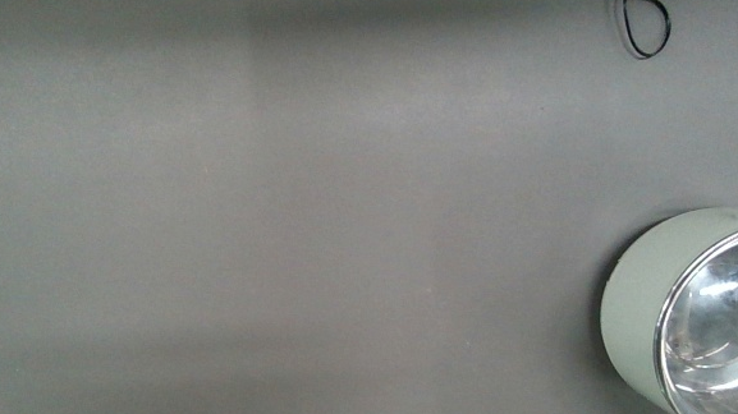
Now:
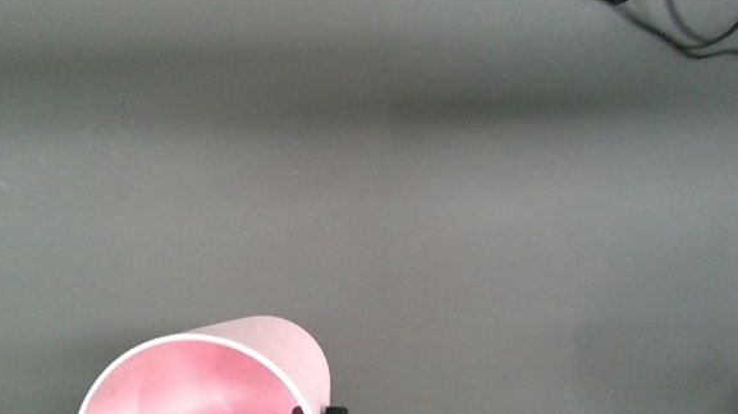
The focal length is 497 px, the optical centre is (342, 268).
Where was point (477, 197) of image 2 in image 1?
[333, 104]
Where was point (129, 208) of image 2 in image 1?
[10, 127]
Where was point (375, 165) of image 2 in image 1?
[236, 77]
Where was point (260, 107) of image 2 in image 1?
[124, 24]
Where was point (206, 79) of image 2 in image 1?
out of view
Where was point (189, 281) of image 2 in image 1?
[72, 195]
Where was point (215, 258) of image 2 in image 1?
[94, 172]
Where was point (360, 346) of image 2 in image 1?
[233, 250]
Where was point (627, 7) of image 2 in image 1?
out of view
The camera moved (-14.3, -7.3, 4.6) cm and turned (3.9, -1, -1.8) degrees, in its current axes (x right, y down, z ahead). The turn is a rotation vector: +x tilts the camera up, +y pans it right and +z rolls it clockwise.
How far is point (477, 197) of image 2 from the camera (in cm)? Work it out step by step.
Match in image 1: (333, 104)
Lens distortion: small
Without the rotation = (333, 104) rotated by (-3.9, 1, 1.8) degrees = (346, 141)
Parallax in x = 346 - 477 = -131 px
Pixels from centre = 346 - 342 = 4 px
Depth = (focal length · move right - pixels from centre · move ahead) / parallax = (497 · (-14.3) - 4 · 4.6) / (-131) = (-7107.1 - 18.4) / (-131) = -7125.5 / (-131) = 54.4 cm
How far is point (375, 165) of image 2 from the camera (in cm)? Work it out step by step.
Match in image 1: (236, 77)
Lens distortion: small
Without the rotation = (236, 77) rotated by (-3.9, 1, 1.8) degrees = (253, 112)
Parallax in x = 253 - 375 = -122 px
Pixels from centre = 253 - 342 = -89 px
Depth = (focal length · move right - pixels from centre · move ahead) / parallax = (497 · (-14.3) - (-89) · 4.6) / (-122) = (-7107.1 - (-409.4)) / (-122) = -6697.7 / (-122) = 54.9 cm
